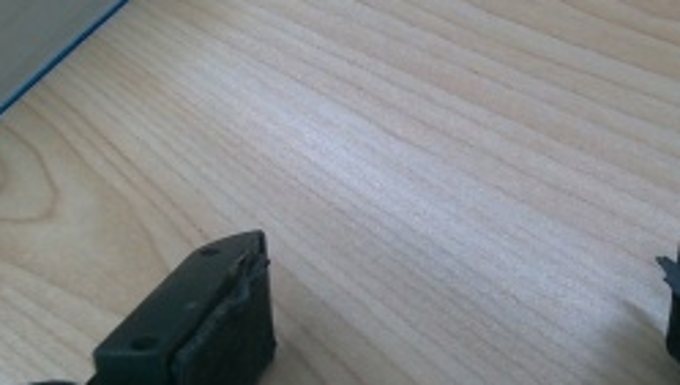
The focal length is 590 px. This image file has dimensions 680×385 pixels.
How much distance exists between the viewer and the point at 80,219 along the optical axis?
4.92 inches

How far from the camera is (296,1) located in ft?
0.508

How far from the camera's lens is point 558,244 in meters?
0.110

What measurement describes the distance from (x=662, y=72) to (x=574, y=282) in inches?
2.36

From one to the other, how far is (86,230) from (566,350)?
0.310 feet

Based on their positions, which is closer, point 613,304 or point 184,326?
point 184,326

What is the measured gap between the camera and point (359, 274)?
0.111 metres

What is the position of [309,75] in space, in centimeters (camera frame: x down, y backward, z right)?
(-2.7, -14.0, -0.6)

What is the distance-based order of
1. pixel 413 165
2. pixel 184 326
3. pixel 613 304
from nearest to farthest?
pixel 184 326, pixel 613 304, pixel 413 165

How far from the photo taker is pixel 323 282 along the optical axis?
11.1 centimetres

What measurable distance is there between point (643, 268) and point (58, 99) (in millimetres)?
131

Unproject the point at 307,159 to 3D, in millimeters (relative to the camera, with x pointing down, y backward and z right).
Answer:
(-7, -127, -6)

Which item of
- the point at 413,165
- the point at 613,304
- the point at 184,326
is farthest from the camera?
the point at 413,165

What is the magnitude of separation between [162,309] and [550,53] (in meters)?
0.106

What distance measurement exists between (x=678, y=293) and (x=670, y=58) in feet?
0.251

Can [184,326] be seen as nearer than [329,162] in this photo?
Yes

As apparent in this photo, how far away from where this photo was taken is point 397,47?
0.467 ft

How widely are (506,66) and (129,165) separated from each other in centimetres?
8.6

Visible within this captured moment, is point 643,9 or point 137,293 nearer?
point 137,293

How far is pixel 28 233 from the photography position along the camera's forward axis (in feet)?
0.409

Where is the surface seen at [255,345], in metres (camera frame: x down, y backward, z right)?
(0.022, -0.085, -0.012)

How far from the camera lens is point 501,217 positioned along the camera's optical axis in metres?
0.114

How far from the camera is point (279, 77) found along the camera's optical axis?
0.462 ft
